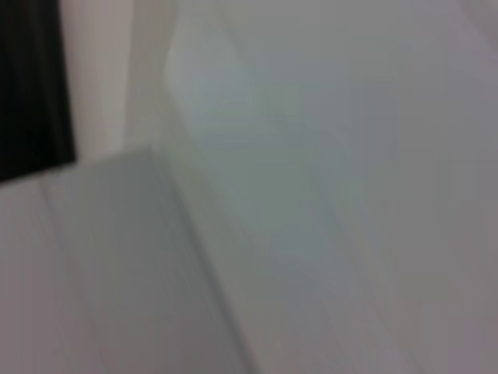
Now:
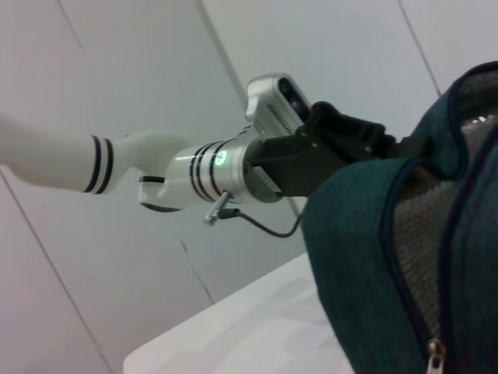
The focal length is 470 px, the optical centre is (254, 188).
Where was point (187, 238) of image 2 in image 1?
out of view
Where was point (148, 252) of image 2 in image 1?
out of view
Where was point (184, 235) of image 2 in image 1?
out of view
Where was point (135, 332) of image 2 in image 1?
out of view
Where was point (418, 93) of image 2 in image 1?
out of view
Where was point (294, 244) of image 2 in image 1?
out of view
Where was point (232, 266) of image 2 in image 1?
out of view
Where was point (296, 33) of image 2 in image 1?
[275, 308]
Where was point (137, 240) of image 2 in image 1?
out of view
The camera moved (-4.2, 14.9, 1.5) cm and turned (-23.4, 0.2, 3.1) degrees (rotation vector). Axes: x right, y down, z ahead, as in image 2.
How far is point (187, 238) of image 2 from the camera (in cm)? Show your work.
In image 1: out of view, so can't triangulate
Depth ≈ 139.1 cm
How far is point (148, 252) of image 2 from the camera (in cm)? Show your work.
In image 1: out of view, so can't triangulate
Depth ≈ 137.7 cm
